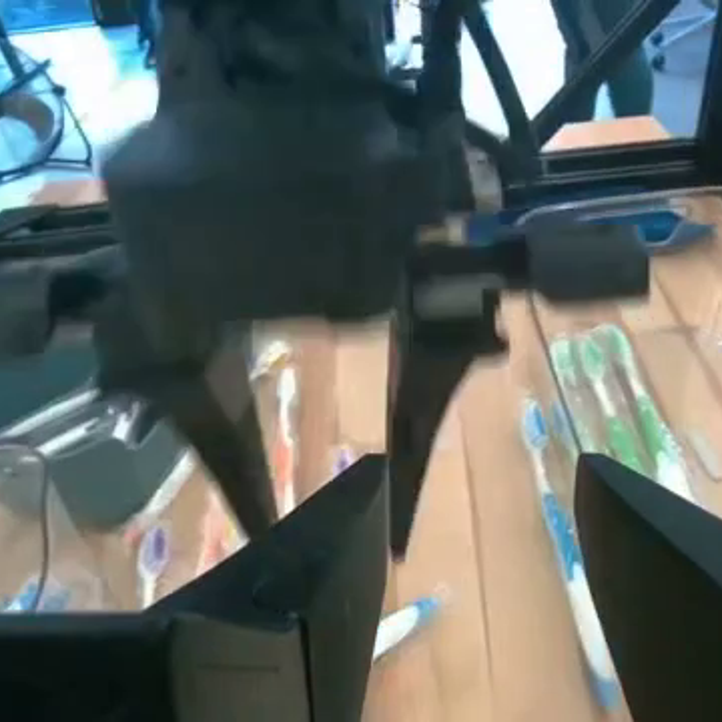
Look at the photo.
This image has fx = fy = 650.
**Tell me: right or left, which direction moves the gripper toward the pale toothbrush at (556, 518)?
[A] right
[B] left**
[A] right

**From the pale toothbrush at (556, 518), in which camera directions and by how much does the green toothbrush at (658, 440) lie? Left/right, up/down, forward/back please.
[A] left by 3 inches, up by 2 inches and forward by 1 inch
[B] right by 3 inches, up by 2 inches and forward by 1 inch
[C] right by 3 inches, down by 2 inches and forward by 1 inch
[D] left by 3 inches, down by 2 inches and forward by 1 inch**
[B] right by 3 inches, up by 2 inches and forward by 1 inch

